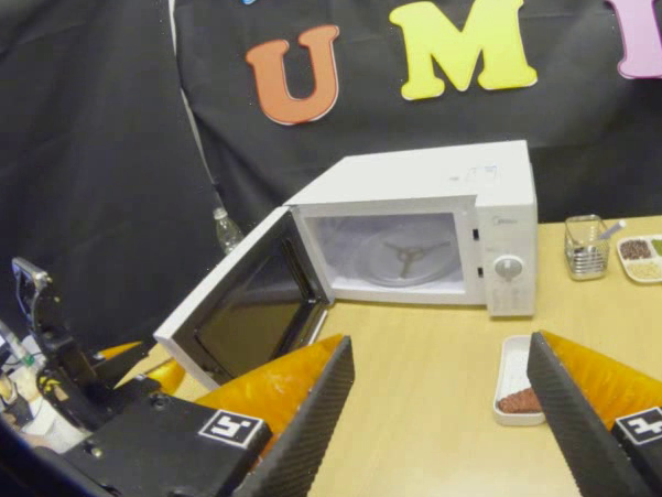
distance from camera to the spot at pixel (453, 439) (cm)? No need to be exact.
About 38 centimetres from the camera.
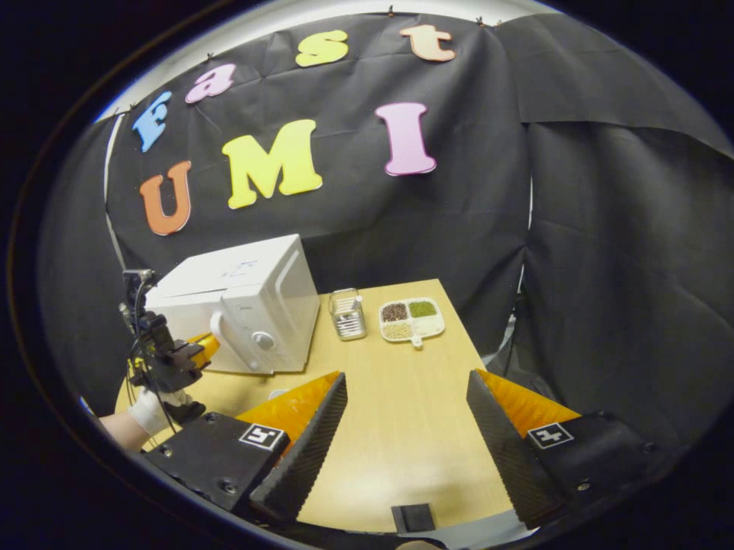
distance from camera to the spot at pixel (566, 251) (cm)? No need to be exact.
About 64 centimetres from the camera.
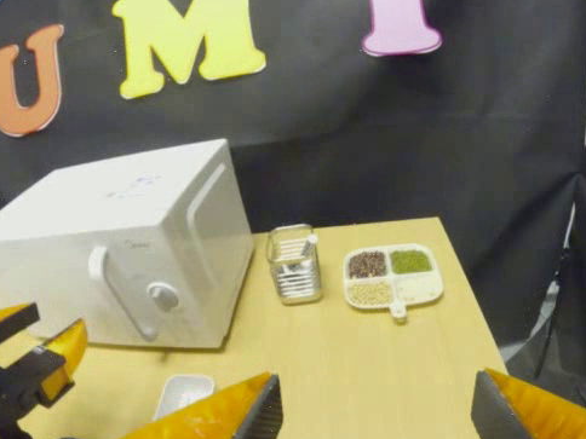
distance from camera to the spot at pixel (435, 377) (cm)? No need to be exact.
About 43 centimetres from the camera.
